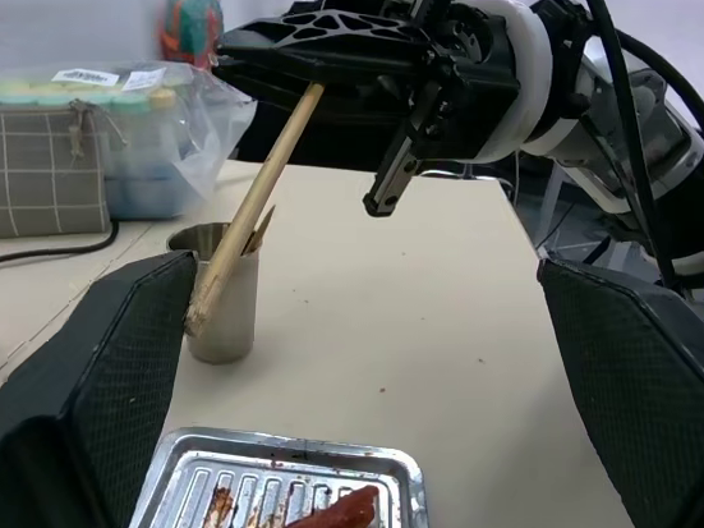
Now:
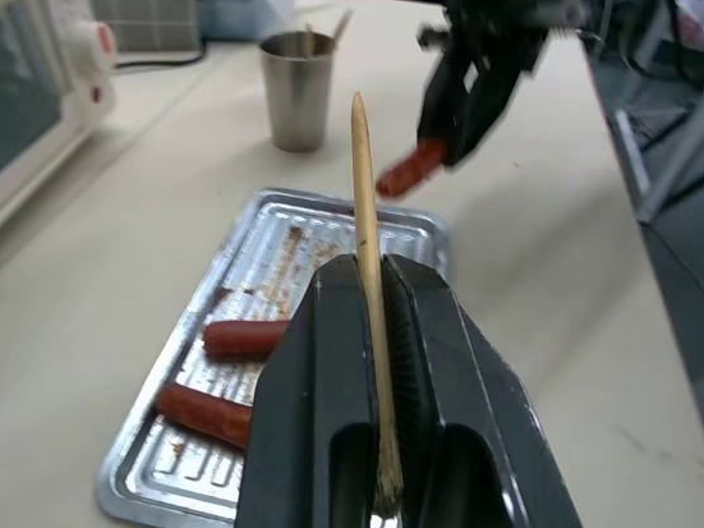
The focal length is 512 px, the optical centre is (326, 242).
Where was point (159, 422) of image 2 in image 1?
out of view
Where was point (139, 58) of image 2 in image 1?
[34, 246]
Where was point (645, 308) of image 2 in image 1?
out of view
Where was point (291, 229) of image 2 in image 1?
[215, 492]
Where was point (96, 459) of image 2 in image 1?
out of view
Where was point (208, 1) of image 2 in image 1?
[120, 181]
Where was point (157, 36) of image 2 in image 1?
[59, 220]
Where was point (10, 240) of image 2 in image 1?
out of view
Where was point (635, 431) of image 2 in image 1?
out of view
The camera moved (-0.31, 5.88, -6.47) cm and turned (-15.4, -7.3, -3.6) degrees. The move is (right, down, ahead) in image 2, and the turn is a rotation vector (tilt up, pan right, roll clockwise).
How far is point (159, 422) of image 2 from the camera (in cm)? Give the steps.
Match in image 1: out of view, so can't triangulate
Estimated depth ≈ 24.6 cm
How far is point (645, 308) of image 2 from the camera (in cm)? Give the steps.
Match in image 1: out of view, so can't triangulate
Estimated depth ≈ 30.9 cm
